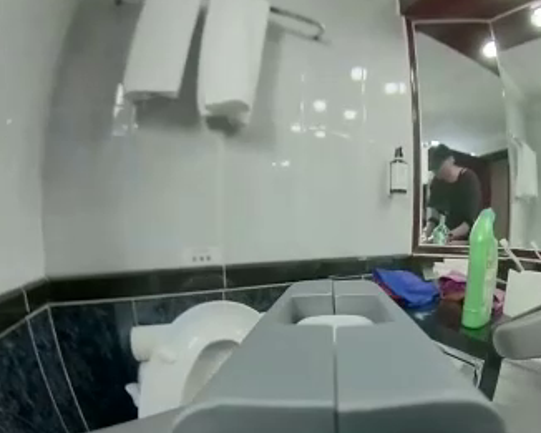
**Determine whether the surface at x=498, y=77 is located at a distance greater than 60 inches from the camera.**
no

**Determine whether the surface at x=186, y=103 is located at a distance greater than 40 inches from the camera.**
no

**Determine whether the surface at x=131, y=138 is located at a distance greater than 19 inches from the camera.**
yes

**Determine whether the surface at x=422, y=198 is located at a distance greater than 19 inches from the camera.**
yes

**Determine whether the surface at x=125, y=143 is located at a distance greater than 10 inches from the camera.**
yes

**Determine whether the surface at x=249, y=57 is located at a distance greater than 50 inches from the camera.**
no

